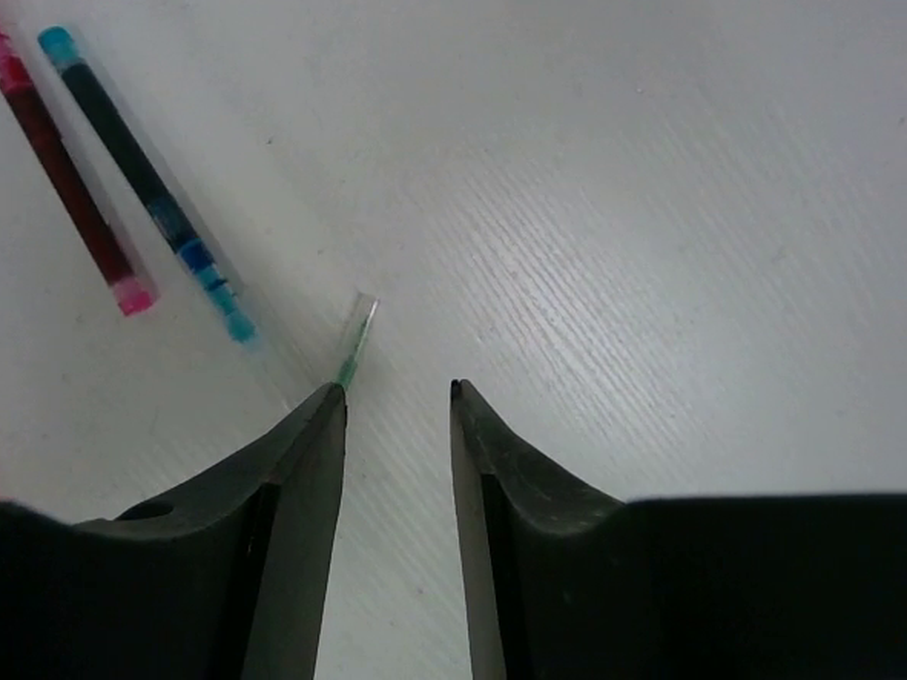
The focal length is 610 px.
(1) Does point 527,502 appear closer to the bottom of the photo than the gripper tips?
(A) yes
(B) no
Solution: (A) yes
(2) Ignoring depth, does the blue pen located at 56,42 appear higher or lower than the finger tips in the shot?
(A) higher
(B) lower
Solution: (A) higher
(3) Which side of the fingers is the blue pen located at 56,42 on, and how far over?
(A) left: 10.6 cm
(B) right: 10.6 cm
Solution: (A) left: 10.6 cm
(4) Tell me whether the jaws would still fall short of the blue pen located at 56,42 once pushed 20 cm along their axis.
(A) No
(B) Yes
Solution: (A) No
